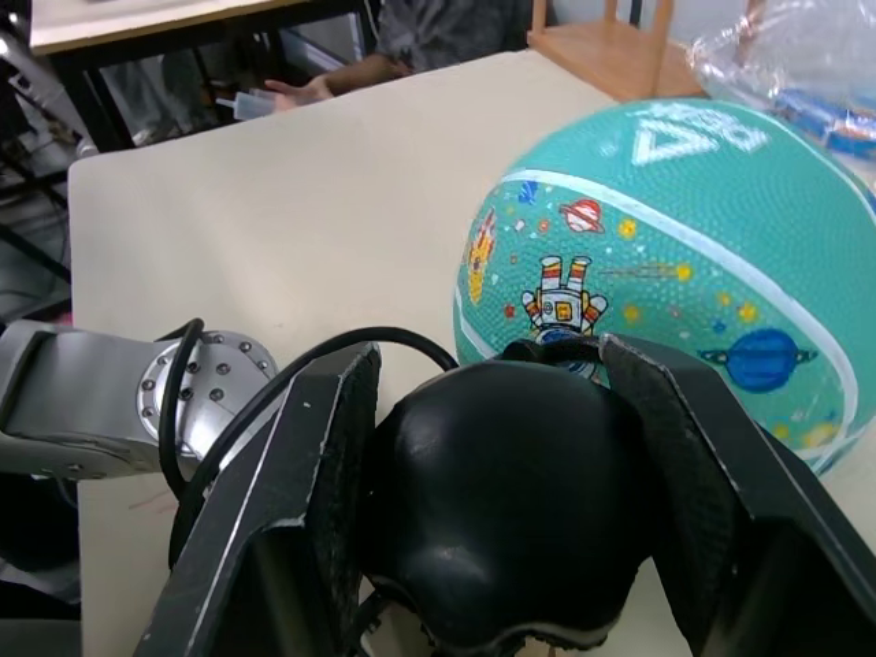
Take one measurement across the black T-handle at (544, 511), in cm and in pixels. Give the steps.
Physical span ≈ 4.2 cm
Endpoints: (364, 502), (658, 517)
Apparent span = √((658 - 364)² + (517 - 502)²) = 294 px
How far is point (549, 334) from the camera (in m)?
0.181
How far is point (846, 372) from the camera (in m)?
0.165
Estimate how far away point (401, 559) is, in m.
0.071
